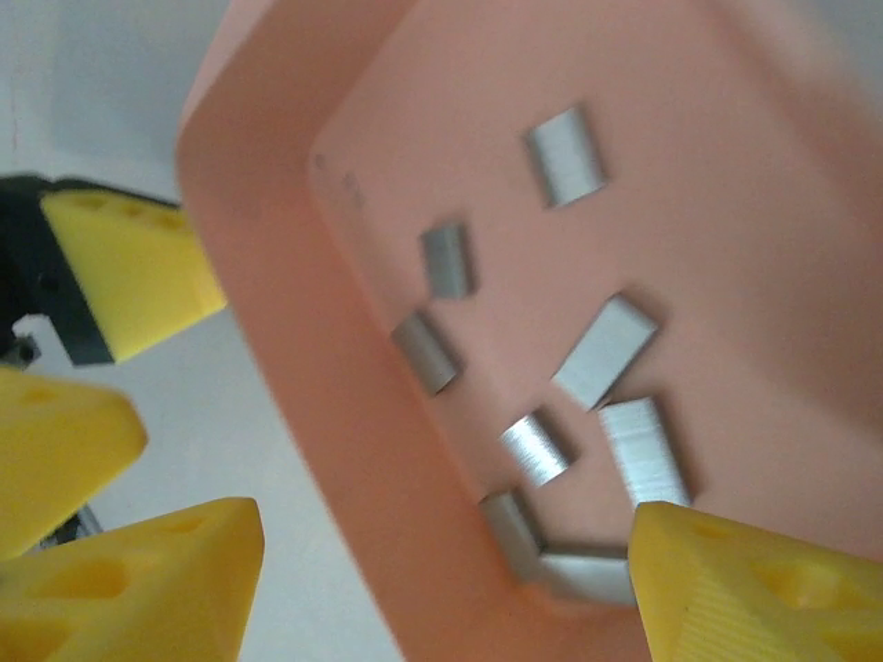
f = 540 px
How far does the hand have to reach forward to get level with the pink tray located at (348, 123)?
Around 11.0 centimeters to go.
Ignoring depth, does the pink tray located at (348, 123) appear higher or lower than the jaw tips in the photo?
The pink tray located at (348, 123) is higher in the photo.
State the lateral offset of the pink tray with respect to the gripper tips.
Looks like 3.1 centimeters left.
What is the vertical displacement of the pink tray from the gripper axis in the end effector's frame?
Just 5.4 centimeters up.
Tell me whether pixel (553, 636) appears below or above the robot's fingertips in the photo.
Pixel (553, 636) appears below the robot's fingertips in the photo.
